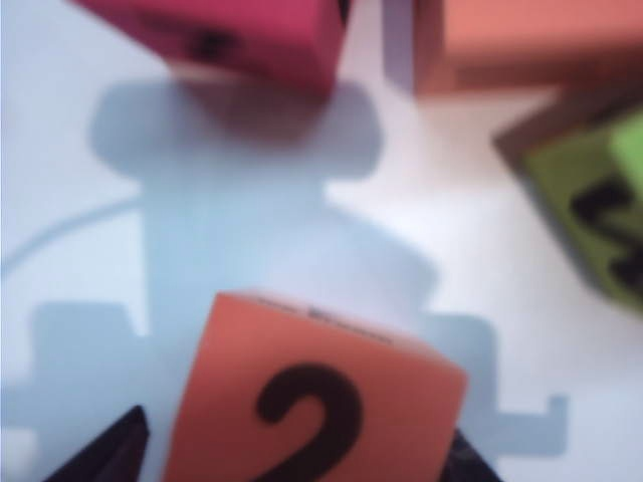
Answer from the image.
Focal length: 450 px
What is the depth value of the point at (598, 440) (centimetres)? 13.3 centimetres.
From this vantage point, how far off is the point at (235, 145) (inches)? 5.3 inches.
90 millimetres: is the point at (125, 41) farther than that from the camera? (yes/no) Yes.
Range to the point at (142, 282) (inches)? 5.5 inches.
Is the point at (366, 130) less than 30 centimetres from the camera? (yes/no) Yes.
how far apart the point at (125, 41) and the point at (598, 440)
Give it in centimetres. 18.1 centimetres.
